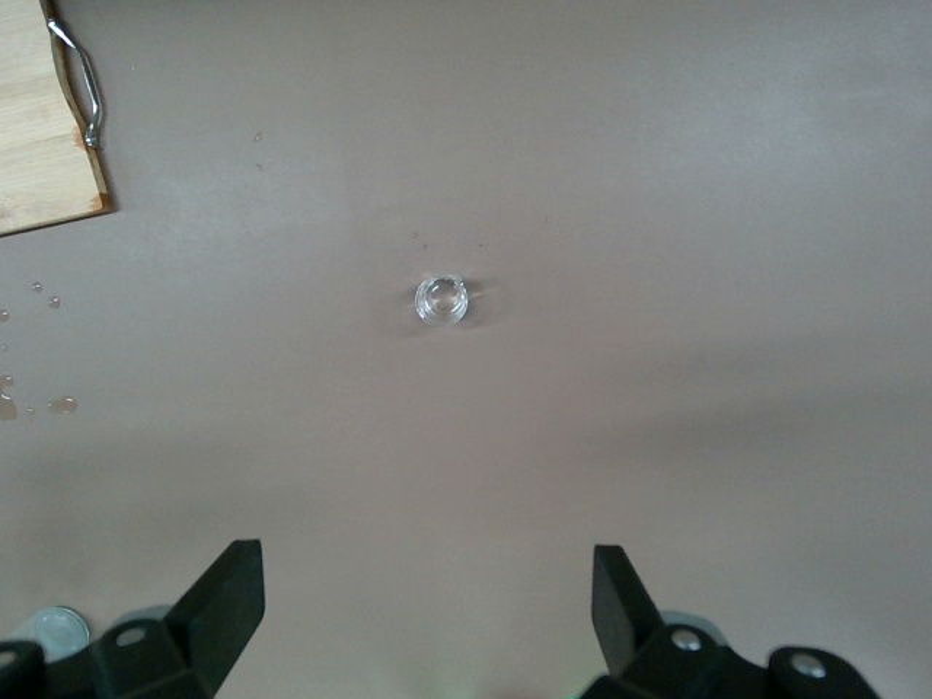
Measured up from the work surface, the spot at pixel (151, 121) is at 0.0cm.
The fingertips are 42.7cm off the work surface.
